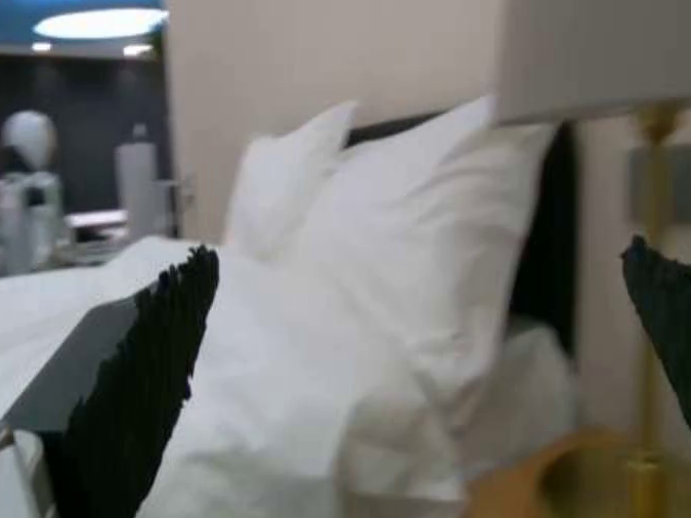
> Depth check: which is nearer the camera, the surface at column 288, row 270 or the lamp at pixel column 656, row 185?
That's the lamp at pixel column 656, row 185.
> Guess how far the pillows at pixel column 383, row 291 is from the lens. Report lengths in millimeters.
It's roughly 807 millimeters from the lens.
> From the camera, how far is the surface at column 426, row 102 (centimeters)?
It's 116.6 centimeters away.
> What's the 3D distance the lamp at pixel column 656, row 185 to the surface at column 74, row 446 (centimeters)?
Estimated: 53.4 centimeters.
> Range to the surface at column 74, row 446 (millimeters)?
Close to 76 millimeters.
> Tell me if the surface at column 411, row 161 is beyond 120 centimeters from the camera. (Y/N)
N
